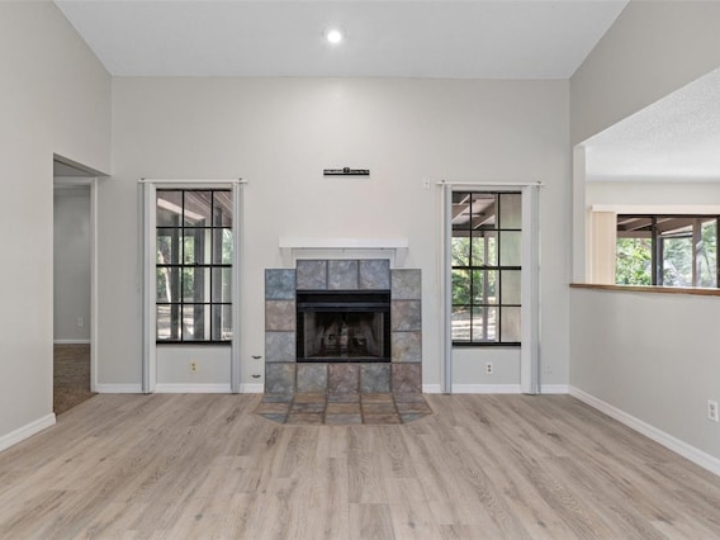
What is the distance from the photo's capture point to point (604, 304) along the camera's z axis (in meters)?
3.77

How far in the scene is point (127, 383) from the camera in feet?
13.4

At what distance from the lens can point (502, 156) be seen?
14.0ft

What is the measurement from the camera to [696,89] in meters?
2.90

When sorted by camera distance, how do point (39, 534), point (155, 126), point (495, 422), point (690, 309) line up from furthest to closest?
point (155, 126) > point (495, 422) > point (690, 309) > point (39, 534)

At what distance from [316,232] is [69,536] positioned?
9.49ft

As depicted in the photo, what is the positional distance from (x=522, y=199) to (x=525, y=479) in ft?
8.99

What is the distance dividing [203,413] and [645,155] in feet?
16.1

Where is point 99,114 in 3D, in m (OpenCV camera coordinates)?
(-2.38, -1.42, 3.92)

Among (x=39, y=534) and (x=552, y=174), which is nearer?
(x=39, y=534)

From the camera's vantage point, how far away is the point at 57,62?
336 cm

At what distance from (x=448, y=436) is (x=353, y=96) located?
10.2ft

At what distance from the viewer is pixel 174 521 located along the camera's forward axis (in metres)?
1.99

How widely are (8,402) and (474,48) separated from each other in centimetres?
450

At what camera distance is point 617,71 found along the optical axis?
3.55 metres

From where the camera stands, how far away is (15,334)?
289 centimetres

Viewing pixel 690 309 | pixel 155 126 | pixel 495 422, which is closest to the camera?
pixel 690 309

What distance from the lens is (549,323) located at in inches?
168

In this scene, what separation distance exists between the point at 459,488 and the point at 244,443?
145cm

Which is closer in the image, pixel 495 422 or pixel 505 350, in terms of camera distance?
pixel 495 422

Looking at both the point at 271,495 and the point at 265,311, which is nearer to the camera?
the point at 271,495

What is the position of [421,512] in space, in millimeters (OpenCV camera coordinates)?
(293, 1163, 2095)

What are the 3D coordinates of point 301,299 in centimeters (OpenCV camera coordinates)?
(-58, 29, 423)
